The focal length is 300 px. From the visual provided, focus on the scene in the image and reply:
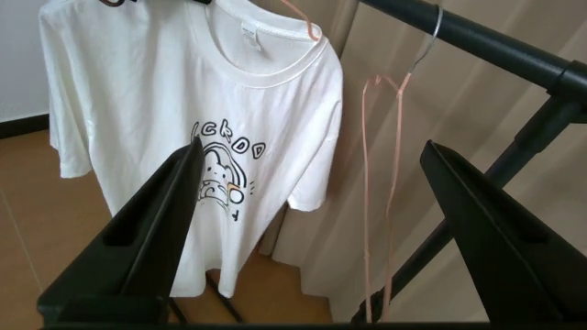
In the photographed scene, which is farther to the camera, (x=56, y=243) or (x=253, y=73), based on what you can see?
(x=56, y=243)

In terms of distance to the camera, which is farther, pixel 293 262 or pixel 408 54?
pixel 293 262

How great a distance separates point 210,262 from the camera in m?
0.77

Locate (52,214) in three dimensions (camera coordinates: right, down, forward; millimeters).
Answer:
(-1007, 208, 1245)

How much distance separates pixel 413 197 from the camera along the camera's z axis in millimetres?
810

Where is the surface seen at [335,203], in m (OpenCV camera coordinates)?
(0.144, 0.129, 1.003)

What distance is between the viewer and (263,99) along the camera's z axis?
0.51m

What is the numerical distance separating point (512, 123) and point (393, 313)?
0.76 meters

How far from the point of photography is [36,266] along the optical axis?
1091 mm

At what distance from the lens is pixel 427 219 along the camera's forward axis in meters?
0.75

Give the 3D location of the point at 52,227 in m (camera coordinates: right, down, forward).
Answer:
(-0.977, 0.254, 1.208)

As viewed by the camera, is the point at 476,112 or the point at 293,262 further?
the point at 293,262

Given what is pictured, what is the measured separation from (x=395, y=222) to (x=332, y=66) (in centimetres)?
55.9

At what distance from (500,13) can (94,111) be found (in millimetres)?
736

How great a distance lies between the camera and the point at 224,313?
116.0cm

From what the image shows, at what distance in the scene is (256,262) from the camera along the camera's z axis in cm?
134.6

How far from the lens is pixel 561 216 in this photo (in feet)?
1.89

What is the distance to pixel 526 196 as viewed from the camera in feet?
2.08

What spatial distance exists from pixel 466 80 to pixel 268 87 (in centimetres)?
43.5

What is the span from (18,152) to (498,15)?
74.50 inches

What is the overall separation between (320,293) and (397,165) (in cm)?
72.9

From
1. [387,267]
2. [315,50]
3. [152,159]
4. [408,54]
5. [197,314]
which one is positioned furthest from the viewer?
[197,314]

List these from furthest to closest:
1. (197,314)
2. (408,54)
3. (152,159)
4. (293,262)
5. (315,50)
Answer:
1. (293,262)
2. (197,314)
3. (408,54)
4. (152,159)
5. (315,50)
